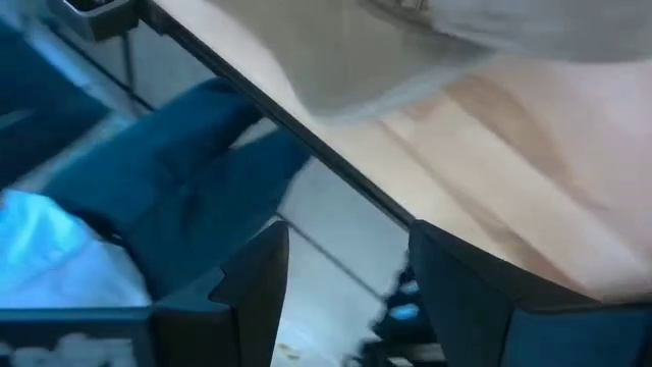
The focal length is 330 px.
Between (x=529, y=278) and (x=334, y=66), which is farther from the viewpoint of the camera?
(x=334, y=66)

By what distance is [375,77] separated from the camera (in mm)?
211

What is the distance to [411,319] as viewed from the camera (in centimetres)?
41.1

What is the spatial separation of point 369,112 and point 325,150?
0.211ft

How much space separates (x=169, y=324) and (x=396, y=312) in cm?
43.7

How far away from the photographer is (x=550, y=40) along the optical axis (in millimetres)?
150

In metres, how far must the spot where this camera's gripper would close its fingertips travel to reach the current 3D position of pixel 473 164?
0.14

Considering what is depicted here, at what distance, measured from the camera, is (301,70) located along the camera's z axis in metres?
0.24

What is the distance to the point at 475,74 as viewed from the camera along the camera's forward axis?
178 millimetres

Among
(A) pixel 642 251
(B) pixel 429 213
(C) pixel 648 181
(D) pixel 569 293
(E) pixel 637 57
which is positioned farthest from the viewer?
(B) pixel 429 213

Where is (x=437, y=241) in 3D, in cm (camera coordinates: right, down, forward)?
(3.0, 1.5, 8.7)

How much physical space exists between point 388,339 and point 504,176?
0.32 metres

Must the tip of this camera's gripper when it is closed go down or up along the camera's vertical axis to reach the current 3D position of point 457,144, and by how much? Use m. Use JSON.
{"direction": "up", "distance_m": 0.044}

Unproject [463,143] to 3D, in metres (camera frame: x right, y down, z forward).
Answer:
(0.088, -0.026, 0.208)

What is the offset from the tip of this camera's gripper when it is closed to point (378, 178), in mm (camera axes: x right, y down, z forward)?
(33, -23, 159)

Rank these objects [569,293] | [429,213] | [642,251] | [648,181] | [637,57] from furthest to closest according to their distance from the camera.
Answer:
[429,213], [642,251], [648,181], [637,57], [569,293]

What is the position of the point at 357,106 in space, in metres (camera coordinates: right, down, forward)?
(0.023, -0.054, 0.230)

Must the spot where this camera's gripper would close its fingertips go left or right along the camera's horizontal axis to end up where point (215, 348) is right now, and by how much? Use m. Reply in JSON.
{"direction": "left", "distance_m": 0.027}

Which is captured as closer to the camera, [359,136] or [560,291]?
[560,291]

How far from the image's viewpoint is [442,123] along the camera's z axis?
20.7 centimetres

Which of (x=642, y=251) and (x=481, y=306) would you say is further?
(x=642, y=251)

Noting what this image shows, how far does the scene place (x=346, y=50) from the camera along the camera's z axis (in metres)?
0.21

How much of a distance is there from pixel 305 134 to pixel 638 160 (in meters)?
0.21

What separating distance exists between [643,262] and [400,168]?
155 millimetres

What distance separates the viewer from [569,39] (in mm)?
146

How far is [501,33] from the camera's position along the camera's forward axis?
155 mm

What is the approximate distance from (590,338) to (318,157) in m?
0.25
